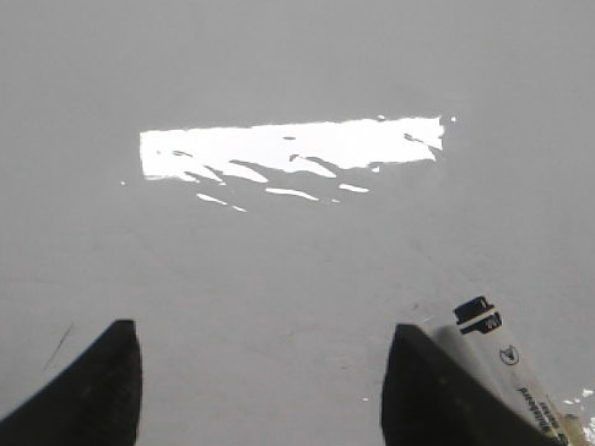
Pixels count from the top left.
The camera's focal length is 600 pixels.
Query: For this image, determine the depth of pixel (102, 172). In cm, please.
Result: Around 23.0 cm.
Query: Can you tell how far the short thin dark stroke at (60, 343) is from the camera in cm?
Result: I'd say 21.0 cm.
Query: Between pixel (266, 10) and pixel (75, 276), which is further from where the shot was taken?
Result: That would be pixel (266, 10).
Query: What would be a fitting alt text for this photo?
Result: A robot gripper's two dark fingers face a glossy pale grey surface with a bright glare, with a marker pen at the lower right.
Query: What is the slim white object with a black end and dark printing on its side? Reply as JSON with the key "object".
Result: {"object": "marker pen"}
Query: Determine whether pixel (226, 227) is located at a distance greater than 50 cm from the camera.
Result: No
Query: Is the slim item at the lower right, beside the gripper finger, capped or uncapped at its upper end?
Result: Its upper end is capped.
